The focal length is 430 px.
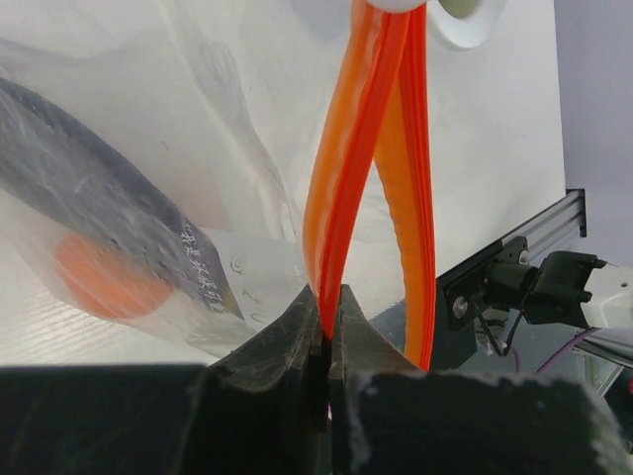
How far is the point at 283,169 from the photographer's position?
39.3cm

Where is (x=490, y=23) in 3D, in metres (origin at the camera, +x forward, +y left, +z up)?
(0.314, -0.131, 0.161)

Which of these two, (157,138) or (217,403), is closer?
(217,403)

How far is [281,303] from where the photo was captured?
0.391 metres

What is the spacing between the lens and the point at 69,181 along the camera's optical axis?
11.53 inches

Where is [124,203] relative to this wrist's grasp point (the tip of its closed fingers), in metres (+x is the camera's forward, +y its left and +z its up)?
(0.166, 0.142, 0.042)

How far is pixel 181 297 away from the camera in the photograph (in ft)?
1.119

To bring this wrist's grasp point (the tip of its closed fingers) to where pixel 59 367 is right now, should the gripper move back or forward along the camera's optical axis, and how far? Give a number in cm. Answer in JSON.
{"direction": "back", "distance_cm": 11.3}

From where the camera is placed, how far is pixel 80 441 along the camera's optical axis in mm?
32

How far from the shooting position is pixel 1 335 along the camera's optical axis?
11.28 inches

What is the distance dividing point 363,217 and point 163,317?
0.721 feet

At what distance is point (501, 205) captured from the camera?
0.603 metres

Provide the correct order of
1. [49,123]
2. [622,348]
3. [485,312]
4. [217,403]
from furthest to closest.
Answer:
[622,348] > [485,312] > [49,123] > [217,403]

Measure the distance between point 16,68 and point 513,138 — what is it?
57.4cm

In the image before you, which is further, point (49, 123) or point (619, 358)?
point (619, 358)

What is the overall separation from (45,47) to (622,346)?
937 mm

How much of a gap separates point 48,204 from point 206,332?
0.148 metres

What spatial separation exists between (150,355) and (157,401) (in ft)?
1.111

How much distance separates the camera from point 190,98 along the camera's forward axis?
1.112ft

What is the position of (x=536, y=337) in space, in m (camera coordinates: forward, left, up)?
(0.708, -0.379, -0.173)

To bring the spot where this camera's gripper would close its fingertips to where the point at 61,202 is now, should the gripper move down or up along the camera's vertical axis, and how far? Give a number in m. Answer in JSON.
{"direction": "up", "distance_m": 0.041}

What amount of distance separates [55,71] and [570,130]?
29.85 inches

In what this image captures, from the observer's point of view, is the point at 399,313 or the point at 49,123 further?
the point at 399,313

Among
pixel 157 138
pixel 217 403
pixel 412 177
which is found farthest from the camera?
pixel 157 138

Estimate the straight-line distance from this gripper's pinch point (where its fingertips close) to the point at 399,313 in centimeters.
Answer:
37.2

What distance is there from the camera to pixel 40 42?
0.928 feet

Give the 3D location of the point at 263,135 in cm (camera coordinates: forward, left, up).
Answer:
(37.8, 4.5, 8.9)
